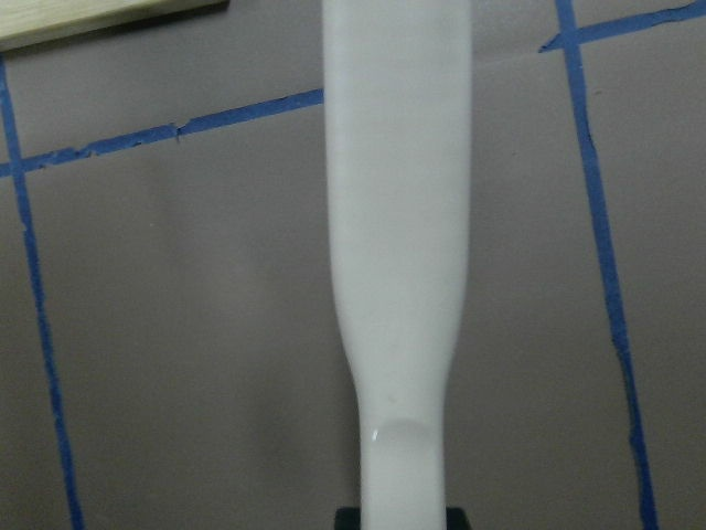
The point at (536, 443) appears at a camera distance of 336 mm.
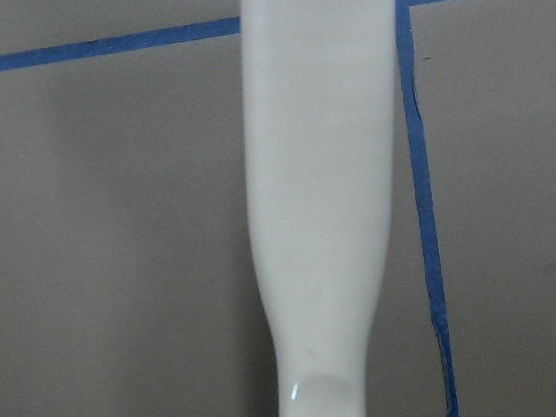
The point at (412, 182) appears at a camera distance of 324 mm.
